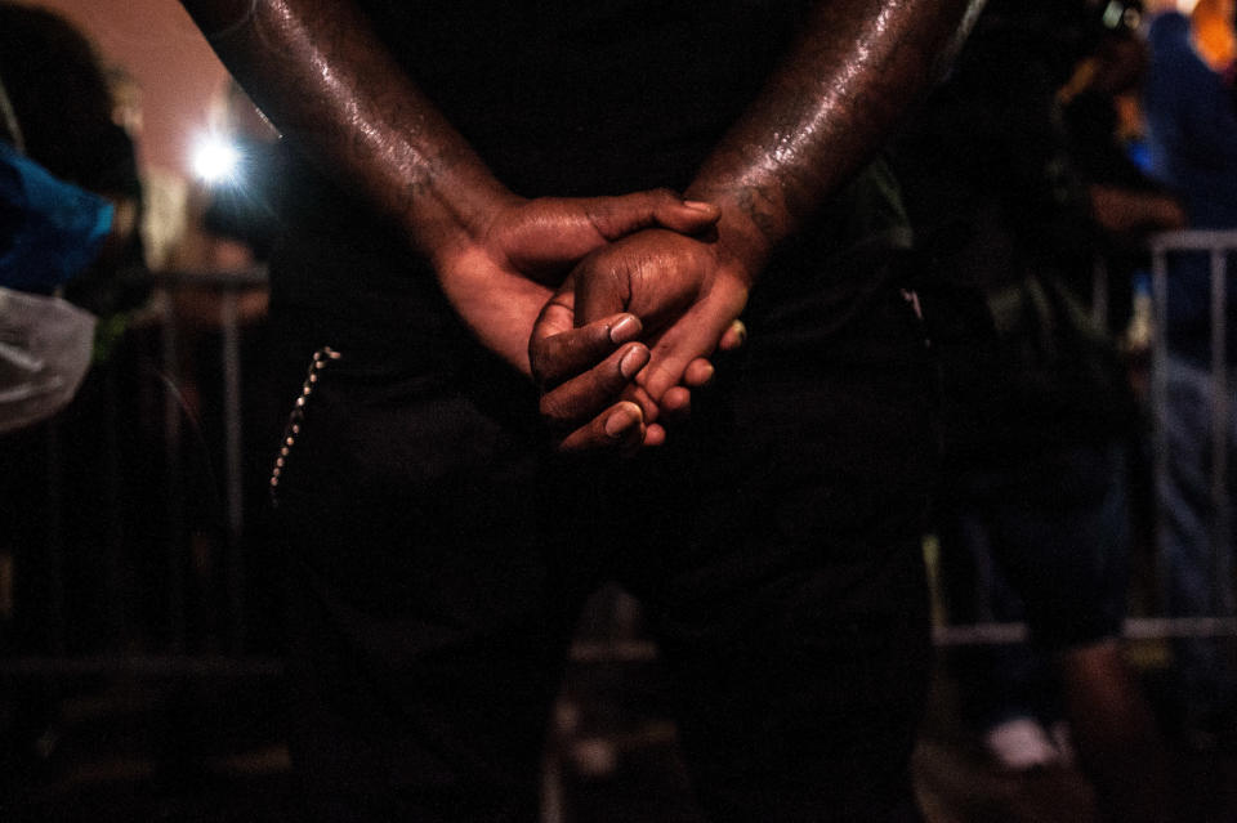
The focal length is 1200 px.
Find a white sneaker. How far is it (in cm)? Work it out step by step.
Pixel: (1021, 745)
Endpoints: (983, 736), (1059, 756)
Apparent size = √((1059 − 983)² + (756 − 736)²) = 79 px
Physical size ≈ 11.0 cm
Distance = focal length × physical size / apparent size = 1200 × 11.0 / 79 = 167.1 cm
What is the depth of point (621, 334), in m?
0.532
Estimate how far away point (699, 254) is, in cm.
56.4
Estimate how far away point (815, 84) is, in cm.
59.7
